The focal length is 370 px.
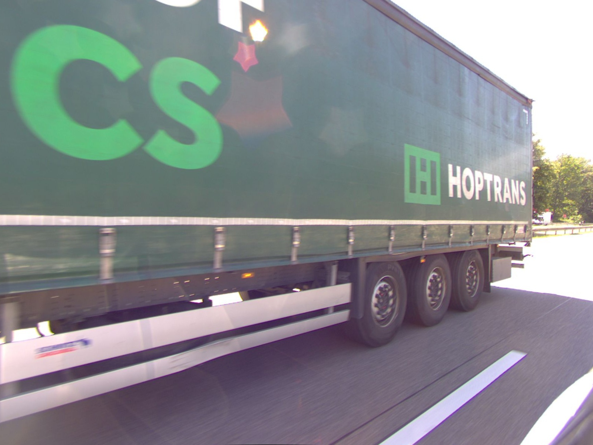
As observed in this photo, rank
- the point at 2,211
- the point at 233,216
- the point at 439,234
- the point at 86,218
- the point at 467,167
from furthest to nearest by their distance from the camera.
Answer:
1. the point at 467,167
2. the point at 439,234
3. the point at 233,216
4. the point at 86,218
5. the point at 2,211

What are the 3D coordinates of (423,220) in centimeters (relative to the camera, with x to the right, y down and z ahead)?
(161, -3, 483)

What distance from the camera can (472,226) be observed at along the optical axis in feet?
19.5

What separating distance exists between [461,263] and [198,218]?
4.95 m

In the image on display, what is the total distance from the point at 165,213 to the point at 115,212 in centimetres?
33

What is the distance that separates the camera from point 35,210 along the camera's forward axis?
1780 mm

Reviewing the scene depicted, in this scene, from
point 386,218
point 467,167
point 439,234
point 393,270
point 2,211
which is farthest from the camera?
point 393,270

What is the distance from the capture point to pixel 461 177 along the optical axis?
567cm

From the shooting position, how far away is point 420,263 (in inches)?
205

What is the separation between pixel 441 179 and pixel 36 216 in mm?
4729

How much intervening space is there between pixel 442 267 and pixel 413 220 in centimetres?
130

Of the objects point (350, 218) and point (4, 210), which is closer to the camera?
point (4, 210)

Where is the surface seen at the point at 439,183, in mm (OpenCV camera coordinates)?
(1934, -513, 5135)

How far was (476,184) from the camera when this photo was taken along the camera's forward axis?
607 cm

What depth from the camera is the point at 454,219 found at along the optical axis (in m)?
5.48

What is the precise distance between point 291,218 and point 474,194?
4.11m

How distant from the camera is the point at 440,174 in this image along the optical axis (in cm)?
511

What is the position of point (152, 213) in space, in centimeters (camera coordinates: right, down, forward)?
(-90, -6, 225)

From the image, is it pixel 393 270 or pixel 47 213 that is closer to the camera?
pixel 47 213

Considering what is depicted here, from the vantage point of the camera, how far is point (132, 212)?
215 centimetres

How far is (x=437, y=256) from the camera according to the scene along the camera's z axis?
5285mm

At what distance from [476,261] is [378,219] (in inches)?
126

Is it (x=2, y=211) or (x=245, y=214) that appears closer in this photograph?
(x=2, y=211)
